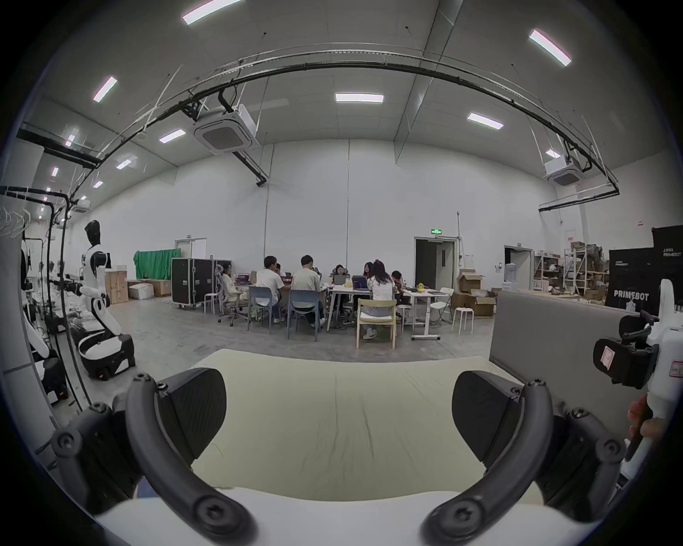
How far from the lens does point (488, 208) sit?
5.871 metres

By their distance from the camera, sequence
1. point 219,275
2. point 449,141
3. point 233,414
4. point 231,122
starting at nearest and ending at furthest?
point 233,414 < point 231,122 < point 219,275 < point 449,141

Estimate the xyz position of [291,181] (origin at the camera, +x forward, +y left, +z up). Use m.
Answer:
(6.008, 1.624, 3.014)

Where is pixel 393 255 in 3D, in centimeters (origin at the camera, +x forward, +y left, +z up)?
(600.1, -157.9, 55.1)

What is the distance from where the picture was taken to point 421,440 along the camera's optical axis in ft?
1.810

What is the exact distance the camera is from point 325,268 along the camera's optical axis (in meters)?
6.053

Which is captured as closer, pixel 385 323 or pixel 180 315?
pixel 385 323

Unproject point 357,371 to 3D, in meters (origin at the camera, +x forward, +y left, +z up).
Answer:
(1.151, -0.097, -0.605)

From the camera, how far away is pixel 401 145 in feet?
16.683

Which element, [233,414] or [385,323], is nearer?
[233,414]

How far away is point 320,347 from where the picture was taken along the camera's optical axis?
276.5 centimetres

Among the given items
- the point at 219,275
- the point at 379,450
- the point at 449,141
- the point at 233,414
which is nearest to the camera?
the point at 379,450

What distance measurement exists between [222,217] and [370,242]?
5.130m

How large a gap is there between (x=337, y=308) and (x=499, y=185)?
7.668 m

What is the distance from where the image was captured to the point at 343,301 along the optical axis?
4.635 m

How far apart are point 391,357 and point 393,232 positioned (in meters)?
4.371

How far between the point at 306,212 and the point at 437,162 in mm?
4830

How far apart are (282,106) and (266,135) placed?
5.408 ft

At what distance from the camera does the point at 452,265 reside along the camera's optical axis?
20.110 ft

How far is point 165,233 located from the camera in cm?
617.0

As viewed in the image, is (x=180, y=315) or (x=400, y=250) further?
(x=400, y=250)

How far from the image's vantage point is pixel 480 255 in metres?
5.943

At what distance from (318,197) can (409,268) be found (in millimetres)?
3574
